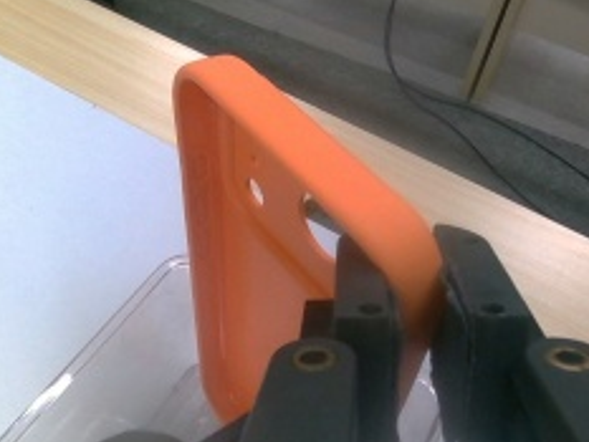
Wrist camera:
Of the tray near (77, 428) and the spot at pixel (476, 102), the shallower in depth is the tray near (77, 428).
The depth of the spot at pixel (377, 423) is 7 cm.
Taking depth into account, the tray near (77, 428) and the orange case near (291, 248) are 14 cm apart.
